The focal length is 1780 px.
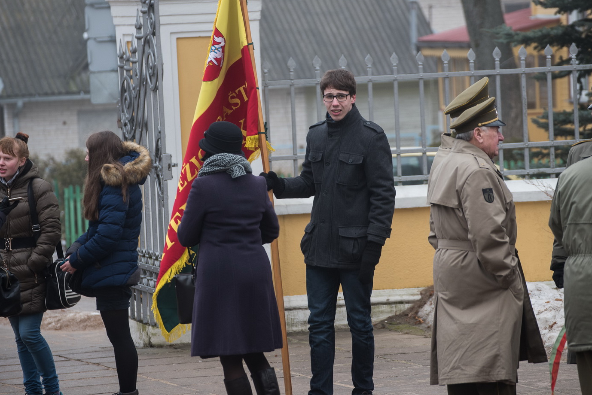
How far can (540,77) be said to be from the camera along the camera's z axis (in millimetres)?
18386

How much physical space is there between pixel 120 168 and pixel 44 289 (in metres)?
1.04

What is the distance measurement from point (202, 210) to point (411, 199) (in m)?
6.66

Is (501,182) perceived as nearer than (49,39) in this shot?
Yes

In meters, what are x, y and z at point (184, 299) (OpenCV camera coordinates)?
(-0.63, 0.58, 10.09)

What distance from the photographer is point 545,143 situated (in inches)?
601

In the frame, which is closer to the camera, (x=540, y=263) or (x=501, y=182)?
(x=501, y=182)

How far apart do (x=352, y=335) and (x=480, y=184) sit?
237 cm

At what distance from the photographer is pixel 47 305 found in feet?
37.3

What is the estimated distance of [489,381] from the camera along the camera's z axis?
8365 mm

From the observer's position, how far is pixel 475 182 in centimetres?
852

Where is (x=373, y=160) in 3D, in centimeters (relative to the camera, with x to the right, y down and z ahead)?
(47, -22, 1076)

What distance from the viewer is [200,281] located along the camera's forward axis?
9142 mm

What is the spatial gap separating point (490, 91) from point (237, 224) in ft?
60.5

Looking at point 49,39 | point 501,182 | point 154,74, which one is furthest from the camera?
point 49,39

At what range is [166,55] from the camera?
14831mm

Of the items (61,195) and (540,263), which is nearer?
(540,263)

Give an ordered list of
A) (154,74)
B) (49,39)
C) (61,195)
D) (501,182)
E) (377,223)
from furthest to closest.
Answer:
(49,39), (61,195), (154,74), (377,223), (501,182)

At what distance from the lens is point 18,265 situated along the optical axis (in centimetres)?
1128

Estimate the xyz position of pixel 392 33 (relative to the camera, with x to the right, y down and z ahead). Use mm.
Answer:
(3868, -6563, 70975)

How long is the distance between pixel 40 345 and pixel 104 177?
1281 millimetres

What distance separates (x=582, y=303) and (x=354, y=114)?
295 cm

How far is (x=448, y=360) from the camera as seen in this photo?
8.60 m
